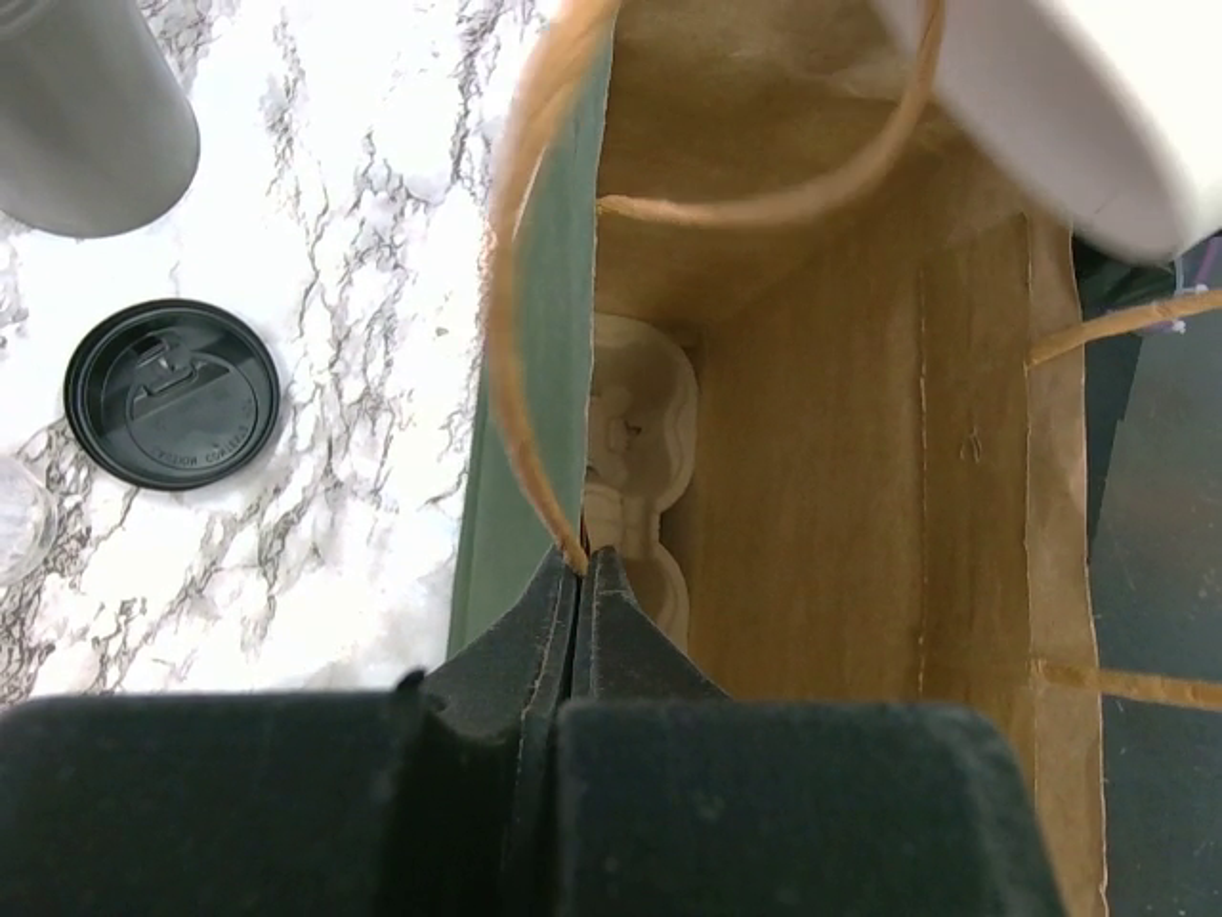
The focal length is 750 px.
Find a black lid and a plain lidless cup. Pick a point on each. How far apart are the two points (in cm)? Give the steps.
Black lid: pixel (172, 386), depth ≈ 36.4 cm
Plain lidless cup: pixel (1083, 96), depth ≈ 9.8 cm
Offset in the image plane ≈ 28.0 cm
Depth offset = 36.4 - 9.8 = 26.6 cm
Total distance = √(offset in the image plane² + depth offset²) = √(28.0² + 26.6²) = 38.6 cm
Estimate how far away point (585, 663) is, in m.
0.087
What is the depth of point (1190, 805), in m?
0.480
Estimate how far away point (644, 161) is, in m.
0.268
